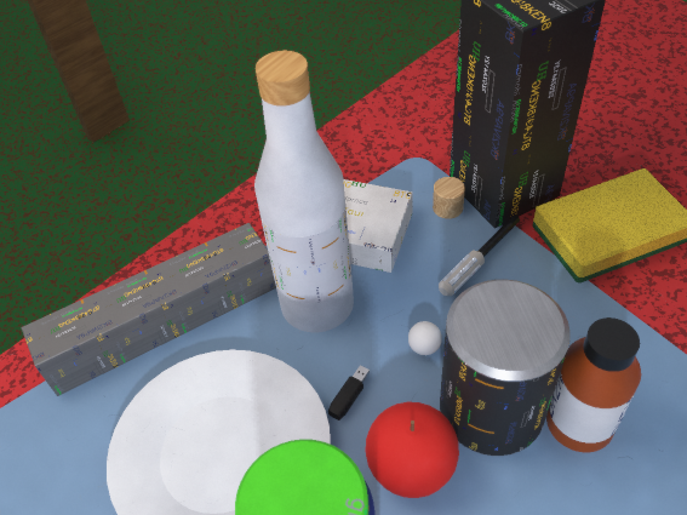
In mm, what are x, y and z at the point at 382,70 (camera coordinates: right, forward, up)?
(108, 2039, 520)

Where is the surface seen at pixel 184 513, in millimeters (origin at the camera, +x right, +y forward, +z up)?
(-106, 488, -170)

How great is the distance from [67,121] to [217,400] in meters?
1.653

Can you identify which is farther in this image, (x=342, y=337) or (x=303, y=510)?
(x=342, y=337)

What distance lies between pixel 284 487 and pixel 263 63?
0.770 ft

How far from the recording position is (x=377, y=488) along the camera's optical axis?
1.629 feet

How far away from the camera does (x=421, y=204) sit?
2.169ft

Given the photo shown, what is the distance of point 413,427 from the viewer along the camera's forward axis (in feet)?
1.498

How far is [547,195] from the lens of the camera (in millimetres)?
644

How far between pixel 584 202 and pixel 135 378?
392 millimetres

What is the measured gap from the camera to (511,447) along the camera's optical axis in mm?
493

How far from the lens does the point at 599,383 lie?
44.4cm

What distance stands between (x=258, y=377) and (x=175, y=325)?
0.083 m

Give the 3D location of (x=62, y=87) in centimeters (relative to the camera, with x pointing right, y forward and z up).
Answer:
(-80.1, 208.2, 48.4)

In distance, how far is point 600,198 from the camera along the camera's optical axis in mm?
618

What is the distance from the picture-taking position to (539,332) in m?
0.438

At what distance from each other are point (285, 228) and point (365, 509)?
0.204 m

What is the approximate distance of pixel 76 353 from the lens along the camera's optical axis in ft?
1.759

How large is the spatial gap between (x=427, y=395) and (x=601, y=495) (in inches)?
5.25
